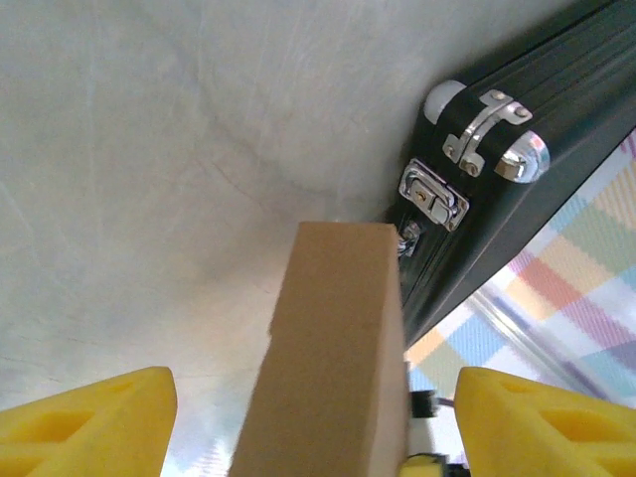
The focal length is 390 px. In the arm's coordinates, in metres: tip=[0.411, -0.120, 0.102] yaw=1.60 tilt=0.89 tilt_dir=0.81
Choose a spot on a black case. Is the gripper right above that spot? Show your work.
Black case: pixel (572, 81)
Spot straight below the gripper: (148, 188)
Error right in the picture ≈ 0.181 m
Error up in the picture ≈ -0.021 m (measured parallel to the ground, though from here the point appears above the landing spot)
Picture right, in the arm's axes = (cos(yaw), sin(yaw)) = (cos(1.60), sin(1.60)) = (-0.029, 1.000)
Picture up, in the arm's axes = (-sin(yaw), cos(yaw)) = (-1.000, -0.029)
Move = error right × picture right + error up × picture up = 0.181 × (-0.029, 1.000) + (-0.021) × (-1.000, -0.029) = (0.016, 0.182) m
Target = tip + move = (0.411, -0.120) + (0.016, 0.182) = (0.427, 0.062) m
Distance to move = √(0.016² + 0.182²) = 0.183 m
Lined up (within 0.02 m)? 0.183 ≥ 0.02, so no
